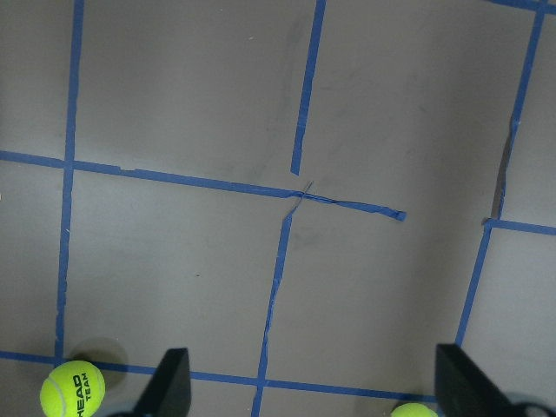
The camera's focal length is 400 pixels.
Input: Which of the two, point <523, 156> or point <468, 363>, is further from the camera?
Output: point <523, 156>
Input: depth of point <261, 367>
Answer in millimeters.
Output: 492 millimeters
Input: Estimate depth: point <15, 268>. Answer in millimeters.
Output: 452 millimeters
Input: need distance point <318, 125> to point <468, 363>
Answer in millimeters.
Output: 342 millimeters
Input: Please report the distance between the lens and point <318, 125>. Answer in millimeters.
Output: 438 millimeters
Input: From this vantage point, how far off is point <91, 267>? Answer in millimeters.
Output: 456 millimeters
